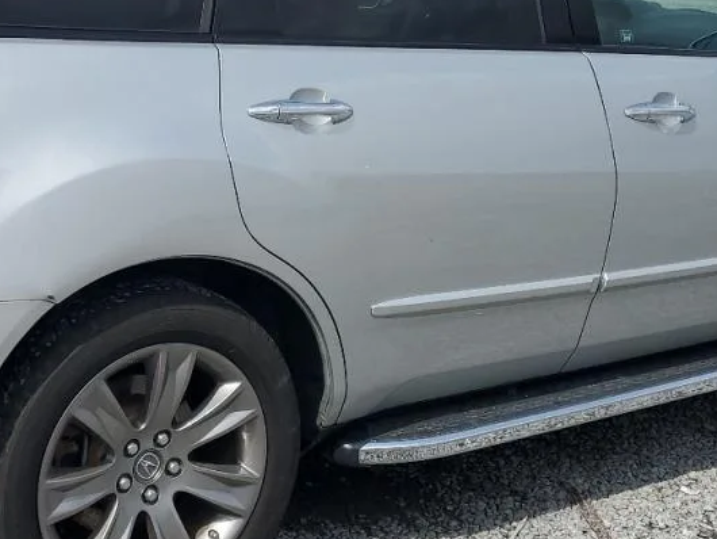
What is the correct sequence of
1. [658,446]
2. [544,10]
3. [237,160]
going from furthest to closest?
[658,446] > [544,10] > [237,160]

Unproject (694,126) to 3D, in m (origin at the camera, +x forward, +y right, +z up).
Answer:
(4.02, 0.90, 0.39)

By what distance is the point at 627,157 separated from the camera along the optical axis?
3856 mm

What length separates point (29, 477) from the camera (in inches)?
117

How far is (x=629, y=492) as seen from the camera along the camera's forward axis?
4332 mm

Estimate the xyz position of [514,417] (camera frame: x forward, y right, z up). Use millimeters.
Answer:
(3801, 395, -376)

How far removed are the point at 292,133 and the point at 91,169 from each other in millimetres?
518

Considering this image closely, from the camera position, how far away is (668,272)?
408 centimetres

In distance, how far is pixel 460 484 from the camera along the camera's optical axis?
14.0 feet

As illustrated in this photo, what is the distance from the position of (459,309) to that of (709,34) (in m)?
1.23

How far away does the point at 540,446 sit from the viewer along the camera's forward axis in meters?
4.64

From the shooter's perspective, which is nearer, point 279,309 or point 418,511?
point 279,309

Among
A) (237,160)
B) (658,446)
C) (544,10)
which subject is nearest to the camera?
(237,160)

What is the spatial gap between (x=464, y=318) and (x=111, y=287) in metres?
0.99

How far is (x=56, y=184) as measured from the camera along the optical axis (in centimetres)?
285

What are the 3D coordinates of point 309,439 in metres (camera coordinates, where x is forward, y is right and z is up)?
(3.63, -0.12, -0.42)

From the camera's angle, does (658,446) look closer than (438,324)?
No

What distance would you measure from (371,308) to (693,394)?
121 centimetres

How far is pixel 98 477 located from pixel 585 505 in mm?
1637

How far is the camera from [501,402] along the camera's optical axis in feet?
12.8

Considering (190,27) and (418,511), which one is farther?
(418,511)

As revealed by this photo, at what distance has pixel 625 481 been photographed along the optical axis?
4.41 metres

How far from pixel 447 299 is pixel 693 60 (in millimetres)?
1096
